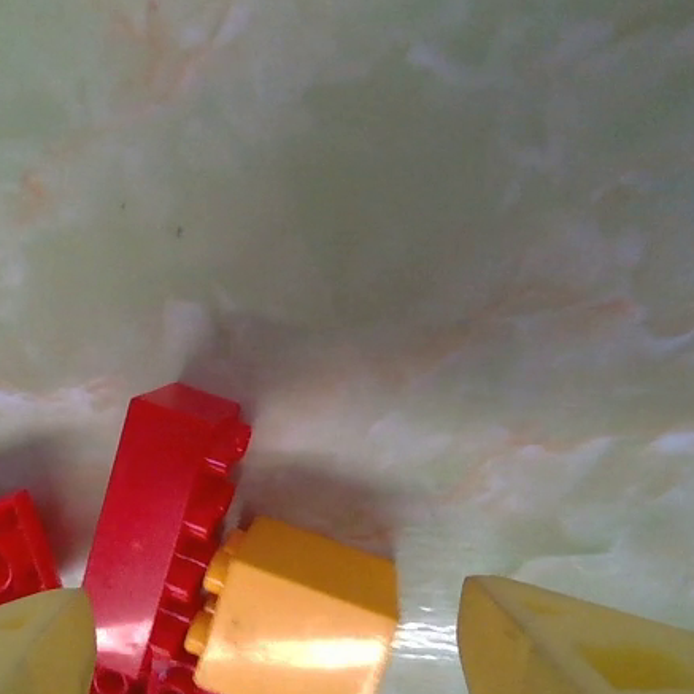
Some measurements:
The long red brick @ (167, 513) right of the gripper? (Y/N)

N

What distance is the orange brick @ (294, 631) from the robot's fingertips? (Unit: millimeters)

46mm

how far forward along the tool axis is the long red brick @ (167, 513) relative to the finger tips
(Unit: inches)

1.6in

